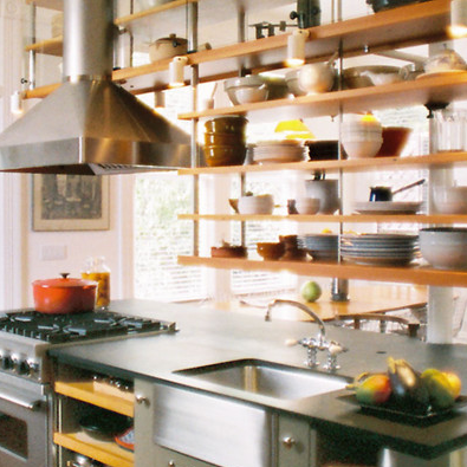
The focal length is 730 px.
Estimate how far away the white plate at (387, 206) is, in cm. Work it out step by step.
Edges: (353, 206), (420, 207)
Real span ≈ 22.5 cm
Span in the image = √((420 − 353)² + (207 − 206)²) = 67 px
Distance = focal length × real span / span in the image = 730 × 22.5 / 67 = 245.1 cm
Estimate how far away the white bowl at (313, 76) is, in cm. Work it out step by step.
Edges: (296, 78), (335, 78)
Real span ≈ 14.0 cm
Span in the image = 335 − 296 = 39 px
Distance = focal length × real span / span in the image = 730 × 14.0 / 39 = 262.1 cm
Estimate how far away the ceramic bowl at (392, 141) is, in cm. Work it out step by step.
Edges: (381, 131), (411, 131)
Real span ≈ 10.5 cm
Span in the image = 411 − 381 = 30 px
Distance = focal length × real span / span in the image = 730 × 10.5 / 30 = 255.5 cm
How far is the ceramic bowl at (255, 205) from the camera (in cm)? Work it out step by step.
Edges: (237, 205), (274, 204)
Real span ≈ 15.0 cm
Span in the image = √((274 − 237)² + (205 − 204)²) = 37 px
Distance = focal length × real span / span in the image = 730 × 15.0 / 37 = 295.9 cm
